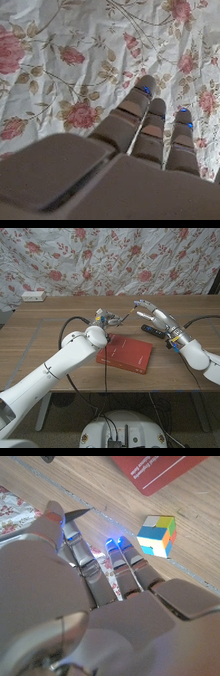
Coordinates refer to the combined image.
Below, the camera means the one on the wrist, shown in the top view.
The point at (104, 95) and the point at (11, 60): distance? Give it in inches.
about 7 inches
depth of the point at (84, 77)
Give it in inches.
about 23 inches
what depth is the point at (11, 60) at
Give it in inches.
about 22 inches
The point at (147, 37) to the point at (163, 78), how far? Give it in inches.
about 4 inches
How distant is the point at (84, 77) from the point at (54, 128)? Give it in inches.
about 4 inches
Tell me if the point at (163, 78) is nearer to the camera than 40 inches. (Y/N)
Y
